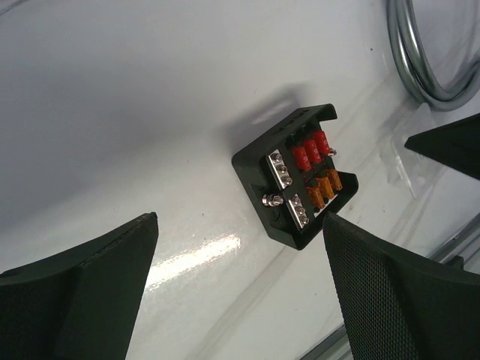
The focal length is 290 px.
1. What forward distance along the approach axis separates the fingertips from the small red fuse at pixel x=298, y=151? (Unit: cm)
around 7.4 cm
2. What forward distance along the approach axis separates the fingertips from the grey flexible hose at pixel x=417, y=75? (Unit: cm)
around 22.2 cm
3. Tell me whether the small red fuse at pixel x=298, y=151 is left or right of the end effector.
right
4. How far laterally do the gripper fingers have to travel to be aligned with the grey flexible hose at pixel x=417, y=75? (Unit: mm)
right 208 mm
